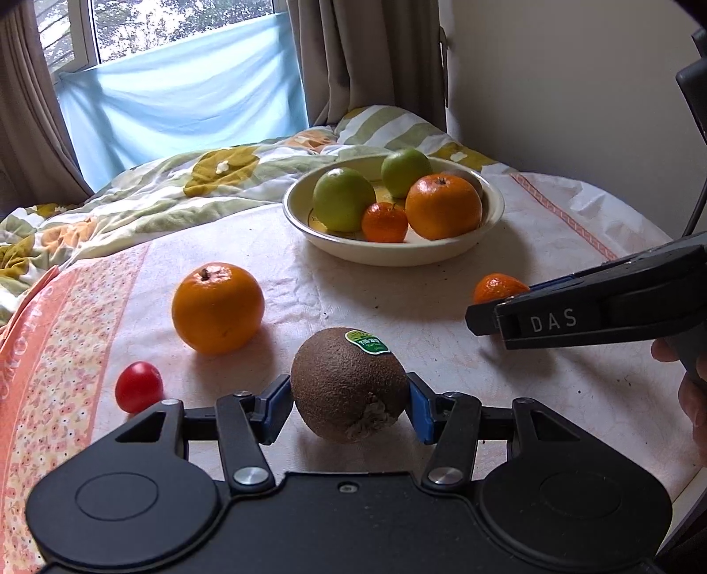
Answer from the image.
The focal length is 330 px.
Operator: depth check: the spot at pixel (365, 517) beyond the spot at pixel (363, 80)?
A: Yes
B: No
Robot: B
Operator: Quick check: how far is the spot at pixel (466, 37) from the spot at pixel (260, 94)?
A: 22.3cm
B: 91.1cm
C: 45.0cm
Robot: B
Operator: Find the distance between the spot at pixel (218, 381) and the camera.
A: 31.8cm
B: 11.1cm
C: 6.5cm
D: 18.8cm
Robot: D
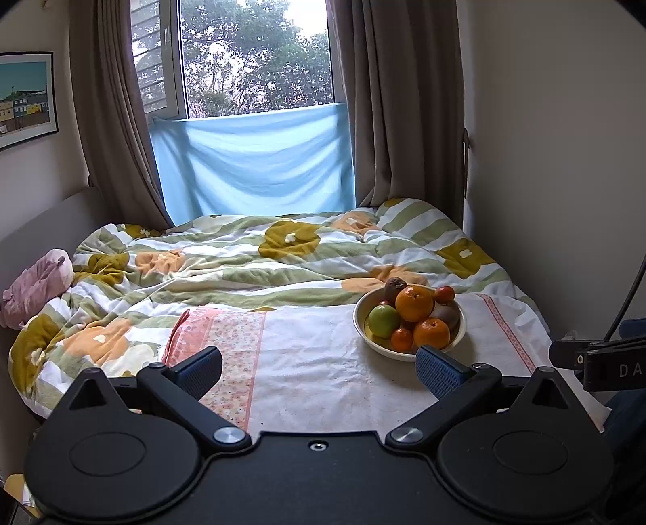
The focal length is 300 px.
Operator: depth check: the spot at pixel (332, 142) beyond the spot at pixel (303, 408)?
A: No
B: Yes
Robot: B
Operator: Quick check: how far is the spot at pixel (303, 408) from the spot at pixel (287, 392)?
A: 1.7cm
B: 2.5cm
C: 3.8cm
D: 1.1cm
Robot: C
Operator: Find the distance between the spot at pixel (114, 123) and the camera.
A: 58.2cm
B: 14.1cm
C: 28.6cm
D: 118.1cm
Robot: D
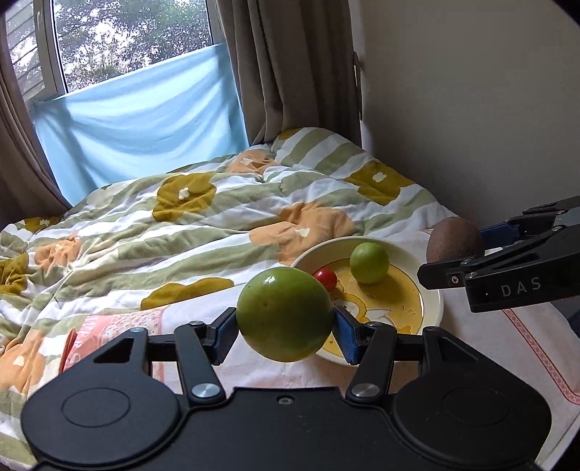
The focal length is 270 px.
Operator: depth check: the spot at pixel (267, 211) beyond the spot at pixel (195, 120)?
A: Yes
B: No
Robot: B
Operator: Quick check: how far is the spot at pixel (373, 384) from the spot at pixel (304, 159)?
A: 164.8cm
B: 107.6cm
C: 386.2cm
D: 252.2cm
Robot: B
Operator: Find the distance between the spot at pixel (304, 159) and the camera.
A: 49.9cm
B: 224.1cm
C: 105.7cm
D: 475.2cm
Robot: C
